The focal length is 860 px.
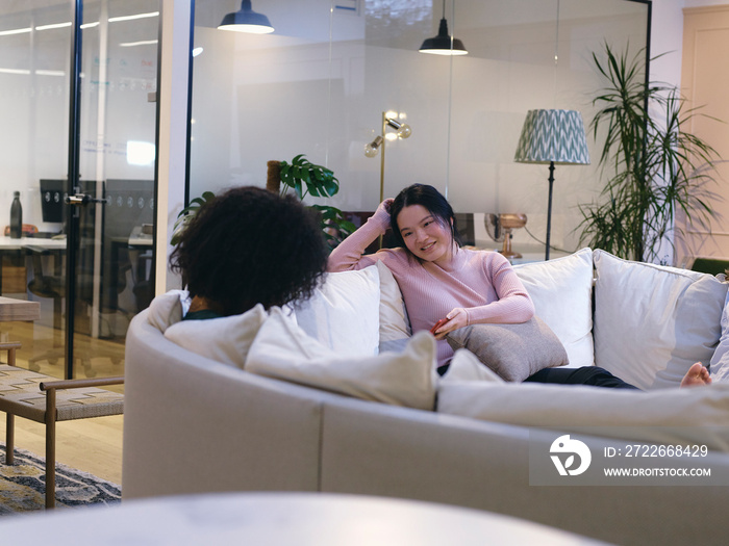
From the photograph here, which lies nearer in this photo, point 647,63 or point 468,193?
point 468,193

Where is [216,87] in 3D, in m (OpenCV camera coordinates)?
(-0.74, -0.93, 4.32)

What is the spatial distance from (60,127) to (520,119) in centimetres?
271

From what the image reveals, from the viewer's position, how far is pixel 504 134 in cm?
528

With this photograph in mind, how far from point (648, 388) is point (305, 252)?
169 centimetres

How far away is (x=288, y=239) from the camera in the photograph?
189 centimetres

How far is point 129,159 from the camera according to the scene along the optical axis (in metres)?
4.65

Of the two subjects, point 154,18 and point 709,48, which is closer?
point 154,18

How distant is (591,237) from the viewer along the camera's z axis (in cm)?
576

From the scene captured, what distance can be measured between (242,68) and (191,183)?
639mm

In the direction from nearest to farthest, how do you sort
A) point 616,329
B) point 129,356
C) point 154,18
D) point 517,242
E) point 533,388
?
point 533,388 < point 129,356 < point 616,329 < point 154,18 < point 517,242

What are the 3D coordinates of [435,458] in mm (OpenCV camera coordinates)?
(102, 265, 1238)

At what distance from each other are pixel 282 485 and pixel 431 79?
387cm

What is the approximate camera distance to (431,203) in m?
2.82

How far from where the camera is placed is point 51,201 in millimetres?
4844

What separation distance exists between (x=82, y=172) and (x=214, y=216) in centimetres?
320

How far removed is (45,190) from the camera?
15.9 ft

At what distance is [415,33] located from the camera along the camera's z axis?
486 centimetres

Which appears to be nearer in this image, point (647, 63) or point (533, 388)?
point (533, 388)

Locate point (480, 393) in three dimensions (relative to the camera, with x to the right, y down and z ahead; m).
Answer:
(0.18, 0.18, 1.31)

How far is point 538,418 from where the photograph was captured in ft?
4.13

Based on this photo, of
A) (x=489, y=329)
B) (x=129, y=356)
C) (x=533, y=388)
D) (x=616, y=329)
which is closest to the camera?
(x=533, y=388)

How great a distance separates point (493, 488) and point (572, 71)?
4860 mm
